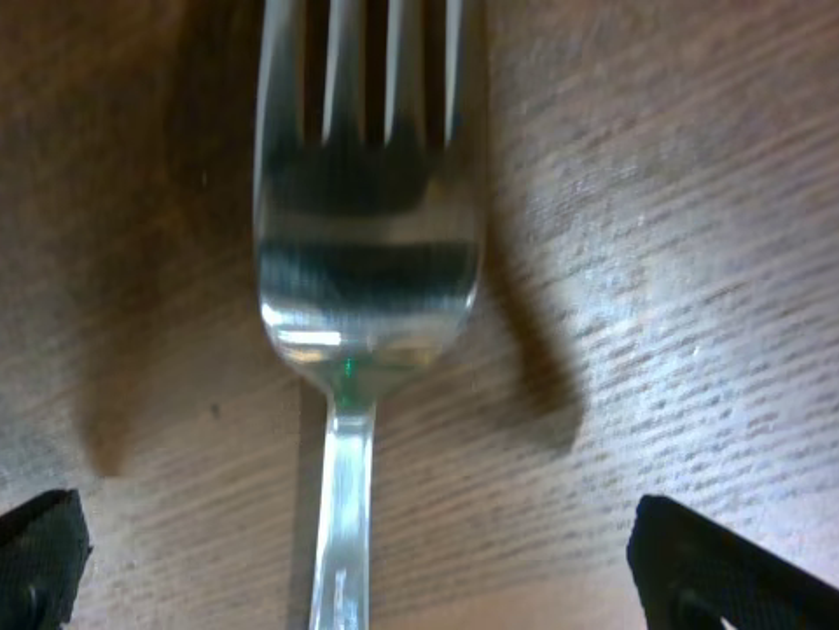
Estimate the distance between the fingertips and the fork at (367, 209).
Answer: roughly 0.053 meters
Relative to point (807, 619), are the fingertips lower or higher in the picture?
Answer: higher
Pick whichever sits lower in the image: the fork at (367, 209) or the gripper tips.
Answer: the gripper tips
